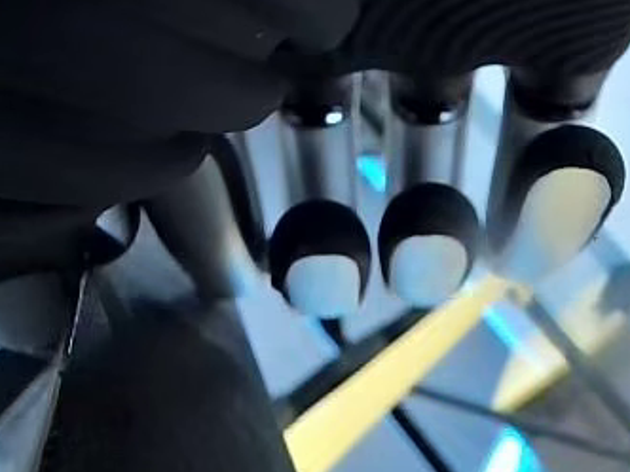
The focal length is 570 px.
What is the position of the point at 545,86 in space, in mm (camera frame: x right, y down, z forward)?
(36, -23, 92)

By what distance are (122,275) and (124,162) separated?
39 mm

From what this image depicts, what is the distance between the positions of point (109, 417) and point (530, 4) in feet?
0.26

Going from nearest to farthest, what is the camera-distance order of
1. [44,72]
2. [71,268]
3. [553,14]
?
[44,72] < [553,14] < [71,268]

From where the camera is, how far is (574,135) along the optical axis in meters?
0.10

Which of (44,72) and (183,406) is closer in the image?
(44,72)

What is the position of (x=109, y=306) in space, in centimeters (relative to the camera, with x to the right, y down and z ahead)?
(-3.3, 1.2, 9.4)

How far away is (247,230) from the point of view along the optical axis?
11.1cm

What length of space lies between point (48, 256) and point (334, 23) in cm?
5.9

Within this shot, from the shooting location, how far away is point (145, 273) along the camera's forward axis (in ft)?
0.34

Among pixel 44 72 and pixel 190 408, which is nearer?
pixel 44 72

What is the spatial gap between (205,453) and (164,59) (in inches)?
2.42

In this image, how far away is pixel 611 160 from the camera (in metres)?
0.10

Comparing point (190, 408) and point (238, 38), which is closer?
point (238, 38)

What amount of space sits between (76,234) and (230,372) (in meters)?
0.04

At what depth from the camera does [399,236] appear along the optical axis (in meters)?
0.11

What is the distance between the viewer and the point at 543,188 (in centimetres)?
9.9

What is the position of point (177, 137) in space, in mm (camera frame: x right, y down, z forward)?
(-16, -11, 68)

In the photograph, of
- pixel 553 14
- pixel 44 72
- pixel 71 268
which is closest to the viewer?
pixel 44 72

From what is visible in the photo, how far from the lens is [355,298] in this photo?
0.375ft

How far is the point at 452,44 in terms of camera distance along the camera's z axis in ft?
0.27

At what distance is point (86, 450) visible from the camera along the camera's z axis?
0.254ft

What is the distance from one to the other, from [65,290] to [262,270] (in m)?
0.04
